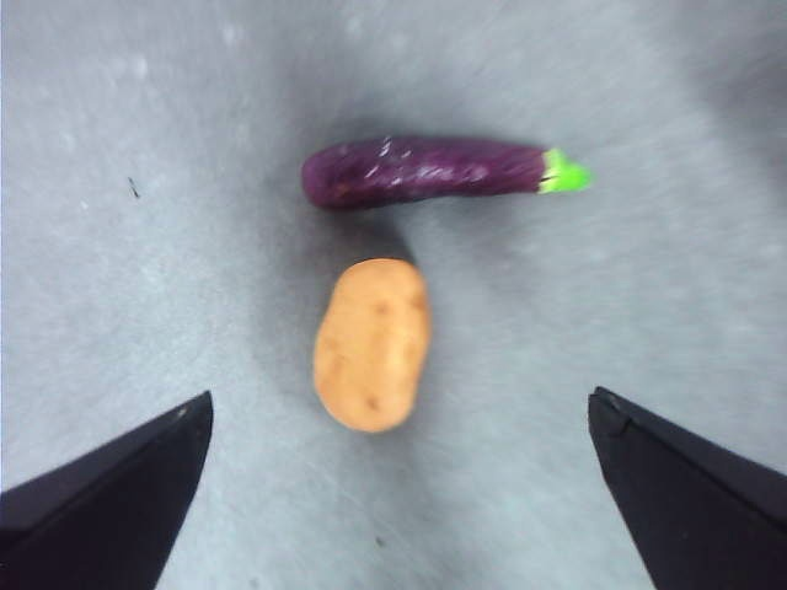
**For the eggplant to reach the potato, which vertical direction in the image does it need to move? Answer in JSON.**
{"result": "down"}

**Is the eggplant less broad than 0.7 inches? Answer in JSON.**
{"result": false}

